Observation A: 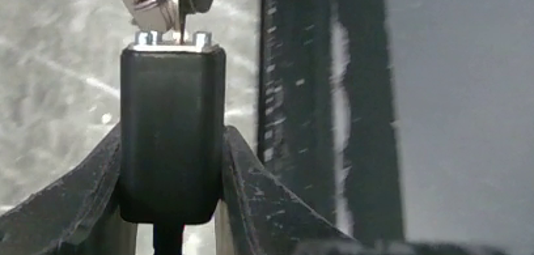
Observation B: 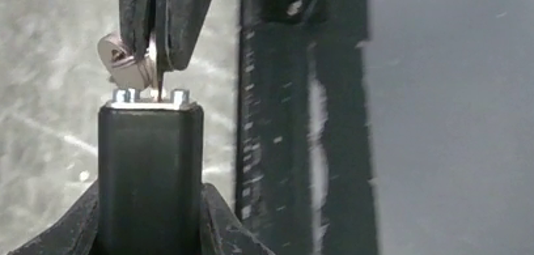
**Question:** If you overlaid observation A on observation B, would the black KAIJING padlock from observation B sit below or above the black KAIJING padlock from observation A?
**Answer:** below

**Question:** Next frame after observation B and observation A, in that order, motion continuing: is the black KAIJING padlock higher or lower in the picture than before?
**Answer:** higher

